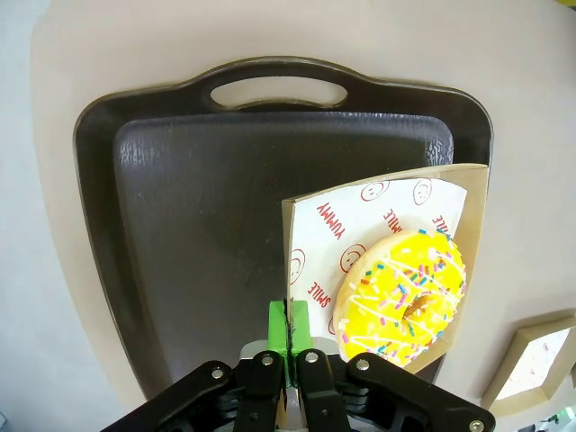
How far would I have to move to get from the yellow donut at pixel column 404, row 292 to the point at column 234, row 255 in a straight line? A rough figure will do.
about 13 centimeters

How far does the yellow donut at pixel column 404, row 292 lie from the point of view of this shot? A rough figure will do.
about 16 centimeters

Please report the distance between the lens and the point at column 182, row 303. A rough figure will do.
about 26 centimeters

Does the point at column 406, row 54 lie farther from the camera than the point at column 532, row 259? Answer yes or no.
no

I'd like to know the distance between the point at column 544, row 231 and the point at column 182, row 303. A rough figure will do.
about 34 centimeters

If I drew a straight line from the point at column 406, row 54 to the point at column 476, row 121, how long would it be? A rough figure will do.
about 7 centimeters

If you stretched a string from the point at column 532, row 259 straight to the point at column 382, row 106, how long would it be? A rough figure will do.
about 21 centimeters

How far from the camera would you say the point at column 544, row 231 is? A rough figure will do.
about 24 centimeters

